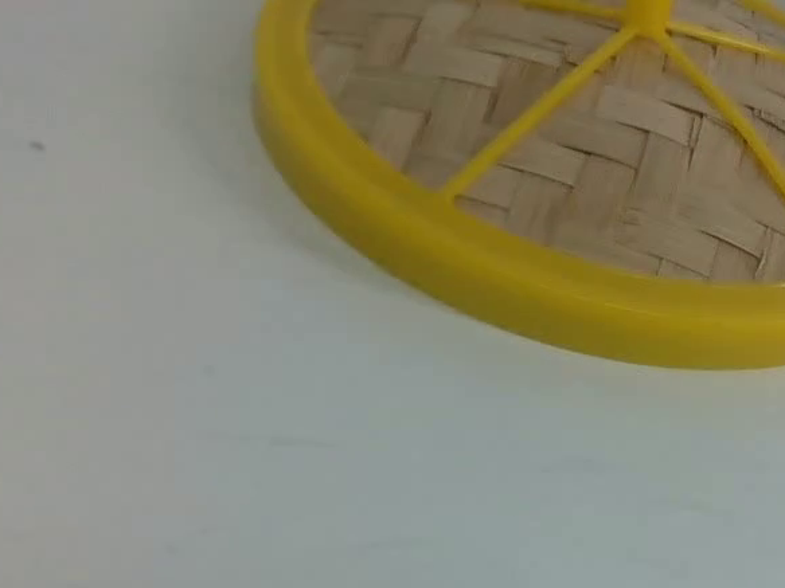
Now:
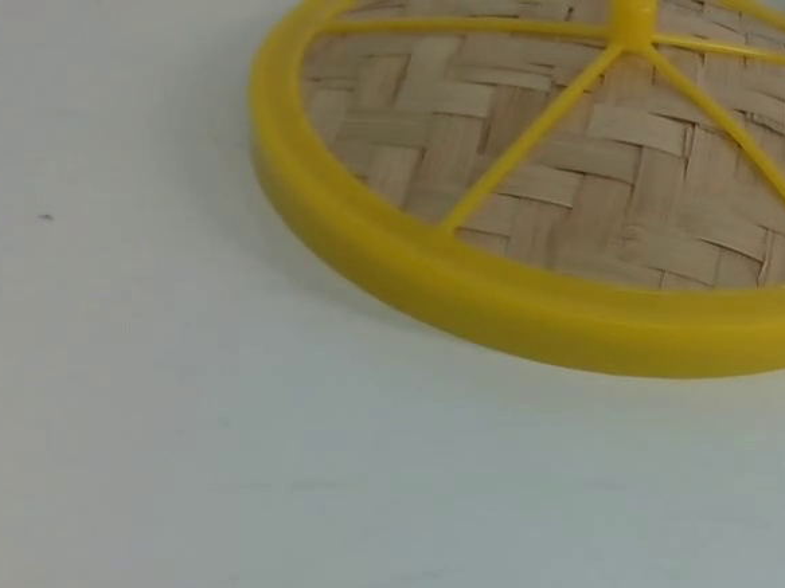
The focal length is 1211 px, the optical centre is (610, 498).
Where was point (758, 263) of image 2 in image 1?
[755, 260]
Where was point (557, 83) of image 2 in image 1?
[568, 61]
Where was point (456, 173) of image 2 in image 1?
[460, 141]
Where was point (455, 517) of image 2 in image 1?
[435, 486]
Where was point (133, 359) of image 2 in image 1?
[116, 298]
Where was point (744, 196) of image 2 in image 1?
[746, 192]
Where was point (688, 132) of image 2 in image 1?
[696, 122]
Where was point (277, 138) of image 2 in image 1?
[280, 89]
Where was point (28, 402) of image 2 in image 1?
[5, 331]
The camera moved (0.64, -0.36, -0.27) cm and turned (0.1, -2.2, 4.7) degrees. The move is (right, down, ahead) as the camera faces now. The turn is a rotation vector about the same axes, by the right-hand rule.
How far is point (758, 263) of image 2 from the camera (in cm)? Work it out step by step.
In image 1: (755, 260)
Lens distortion: small
Corrected for the turn = (755, 260) rotated by (-0.1, 2.2, -4.7) degrees = (782, 248)
Shift in x = 782 − 758 = 24 px
Pixels from centre = 782 − 610 = 172 px
Depth = (focal length × move right − pixels from centre × move ahead) ÷ shift = (1211 × 0.64 − 172 × (-0.27)) ÷ 24 = (775.04 − (-46.44)) ÷ 24 = 821.48 ÷ 24 = 34.2 cm
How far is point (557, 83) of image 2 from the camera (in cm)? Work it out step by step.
In image 1: (568, 61)
Lens distortion: small
Corrected for the turn = (568, 61) rotated by (-0.1, 2.2, -4.7) degrees = (579, 67)
Shift in x = 579 − 557 = 22 px
Pixels from centre = 579 − 610 = -31 px
Depth = (focal length × move right − pixels from centre × move ahead) ÷ shift = (1211 × 0.64 − (-31) × (-0.27)) ÷ 22 = (775.04 − 8.37) ÷ 22 = 766.67 ÷ 22 = 34.8 cm
